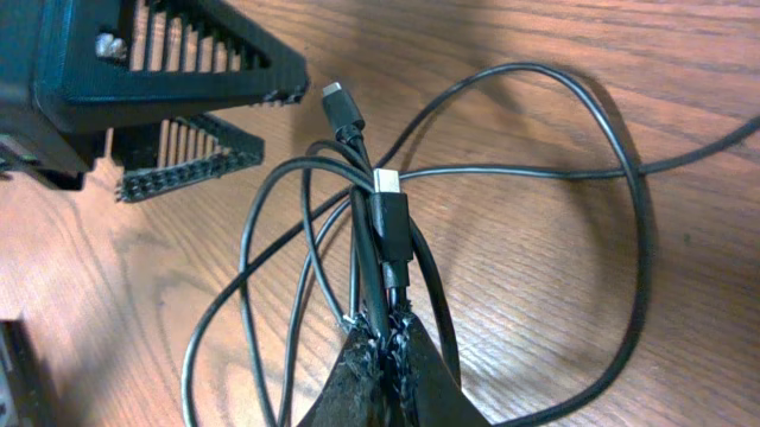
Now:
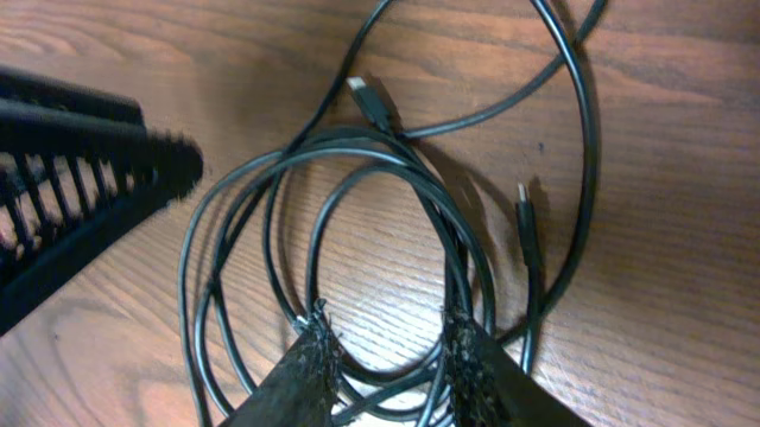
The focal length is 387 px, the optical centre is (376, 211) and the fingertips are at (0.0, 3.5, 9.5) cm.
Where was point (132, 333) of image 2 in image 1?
[229, 318]
